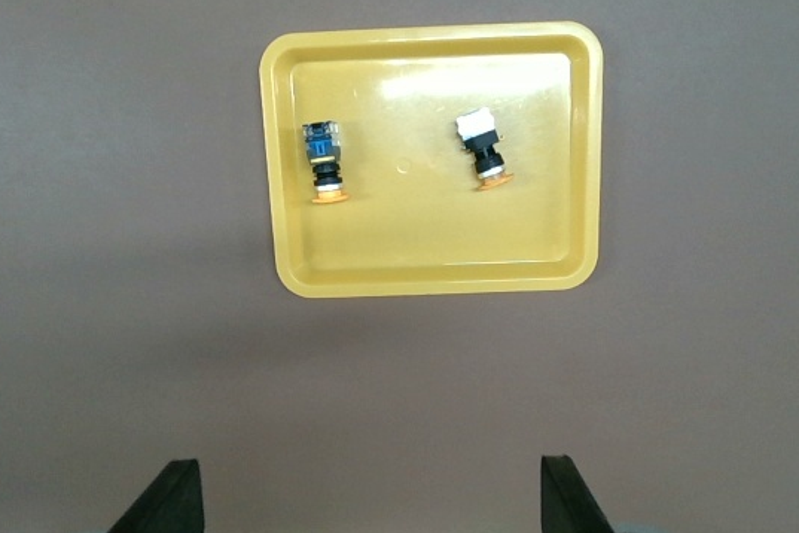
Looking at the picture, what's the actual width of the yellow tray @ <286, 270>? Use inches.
I'd say 13.1in.
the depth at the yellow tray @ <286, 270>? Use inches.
23.6in from the camera.
